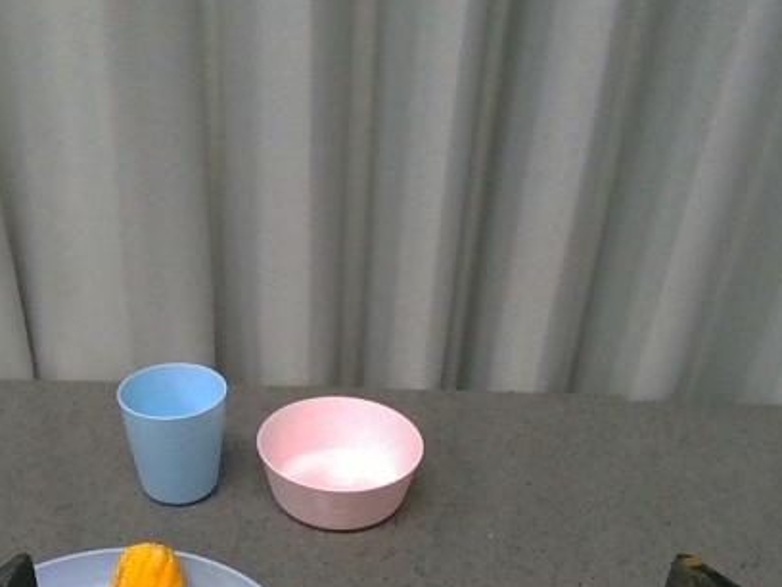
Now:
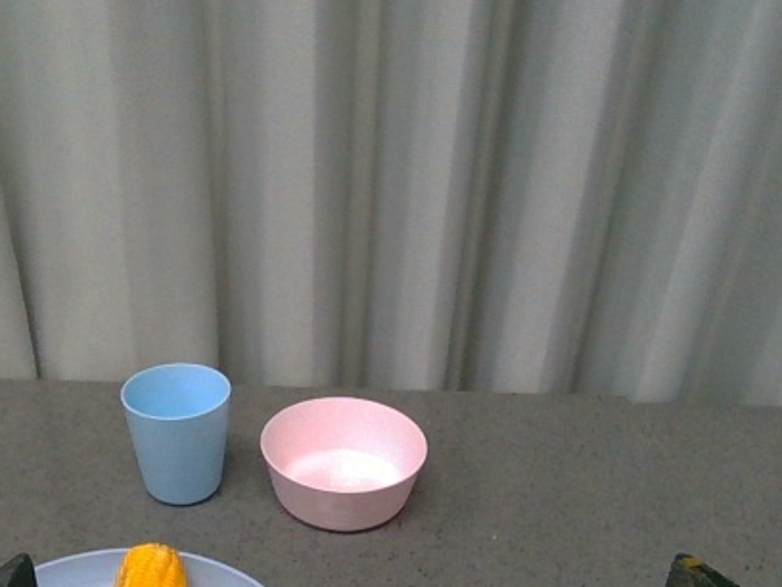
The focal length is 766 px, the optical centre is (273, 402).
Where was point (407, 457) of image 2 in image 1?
[403, 456]
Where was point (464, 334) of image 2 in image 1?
[461, 333]
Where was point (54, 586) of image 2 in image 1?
[52, 585]
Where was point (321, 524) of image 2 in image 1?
[317, 523]
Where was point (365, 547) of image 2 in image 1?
[361, 546]
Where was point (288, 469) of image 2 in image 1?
[285, 468]
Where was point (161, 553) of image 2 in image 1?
[158, 552]
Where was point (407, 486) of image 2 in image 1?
[403, 485]
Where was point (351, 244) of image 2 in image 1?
[348, 244]
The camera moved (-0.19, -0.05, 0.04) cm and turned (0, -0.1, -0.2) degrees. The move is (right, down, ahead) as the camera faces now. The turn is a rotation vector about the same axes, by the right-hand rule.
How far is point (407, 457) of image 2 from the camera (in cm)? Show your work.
Same point in image 1: (403, 456)
Lens distortion: small
Corrected for the turn = (403, 456) rotated by (0, 0.1, 0.2) degrees = (404, 456)
Shift in x = 404 - 407 = -3 px, too small to triangulate
Depth by eye: about 56.4 cm
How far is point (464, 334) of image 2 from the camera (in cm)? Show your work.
Same point in image 1: (461, 333)
Lens distortion: small
Corrected for the turn = (461, 333) rotated by (0, 0.1, 0.2) degrees = (463, 334)
Shift in x = 463 - 464 = -1 px, too small to triangulate
Depth by eye: about 71.9 cm
